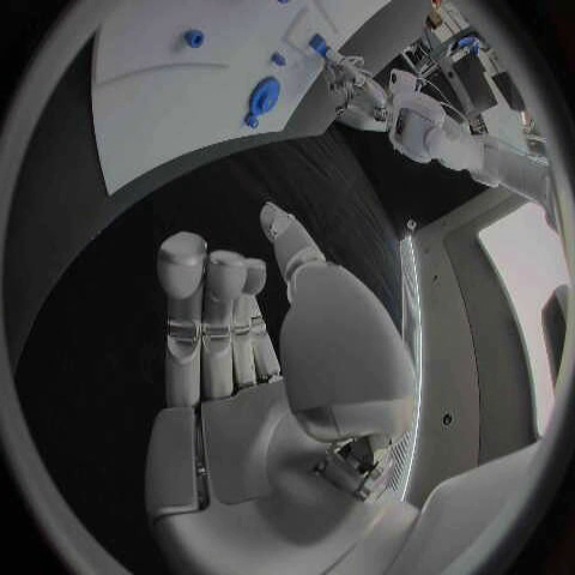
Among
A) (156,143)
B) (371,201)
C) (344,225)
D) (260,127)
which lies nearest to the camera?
(156,143)

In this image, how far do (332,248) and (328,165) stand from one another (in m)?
0.84

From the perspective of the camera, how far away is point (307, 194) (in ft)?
3.52

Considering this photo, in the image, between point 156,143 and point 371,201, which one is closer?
point 156,143

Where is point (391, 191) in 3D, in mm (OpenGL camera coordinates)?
(1888, 1340, -2261)

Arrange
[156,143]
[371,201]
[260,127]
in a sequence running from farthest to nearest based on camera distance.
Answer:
[371,201] > [260,127] > [156,143]

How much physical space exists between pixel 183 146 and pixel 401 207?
3285mm

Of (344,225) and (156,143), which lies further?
(344,225)

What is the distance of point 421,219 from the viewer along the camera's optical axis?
2221 mm

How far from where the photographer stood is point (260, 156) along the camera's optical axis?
34.93 inches

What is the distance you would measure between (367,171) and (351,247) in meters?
1.90

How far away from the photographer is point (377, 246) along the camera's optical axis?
1655 mm

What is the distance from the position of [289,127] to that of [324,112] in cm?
18.8

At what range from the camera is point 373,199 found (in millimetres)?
2064

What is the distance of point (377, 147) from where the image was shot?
1.99 m

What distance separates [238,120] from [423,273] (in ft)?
8.48

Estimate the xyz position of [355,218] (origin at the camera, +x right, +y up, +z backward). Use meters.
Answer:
(0.712, 0.539, -1.447)

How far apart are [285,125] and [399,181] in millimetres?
2854

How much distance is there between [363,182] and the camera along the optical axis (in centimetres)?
200.5

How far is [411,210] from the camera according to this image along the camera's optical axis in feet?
7.35

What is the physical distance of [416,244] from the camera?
86.68 inches

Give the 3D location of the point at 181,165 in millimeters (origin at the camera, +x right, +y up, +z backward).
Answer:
(-157, 150, -195)
